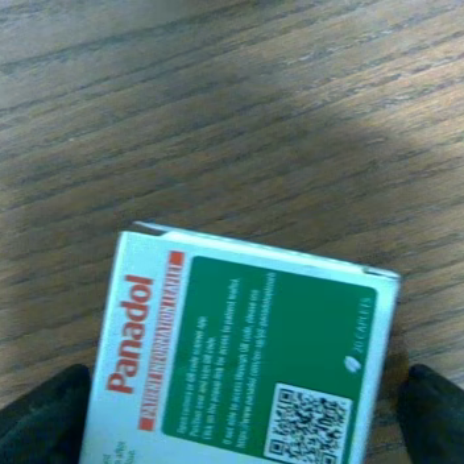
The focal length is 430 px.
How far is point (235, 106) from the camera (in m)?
0.10
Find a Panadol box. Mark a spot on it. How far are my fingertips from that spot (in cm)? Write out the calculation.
Where the fingertips would meet: pixel (239, 389), depth: about 9.5 cm
Panadol box: pixel (240, 356), depth: about 7.5 cm
Forward = object depth - fingertip depth = 7.5 - 9.5 = -2.0 cm
Right of the fingertips: about 0.0 cm
Down from the fingertips: about -1.3 cm
Total distance = sqrt(forward^2 + right^2 + down^2) = sqrt((-2.0)^2 + 0.0^2 + (-1.3)^2) = 2.4 cm
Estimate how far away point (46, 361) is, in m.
0.10
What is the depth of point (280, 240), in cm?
10.3
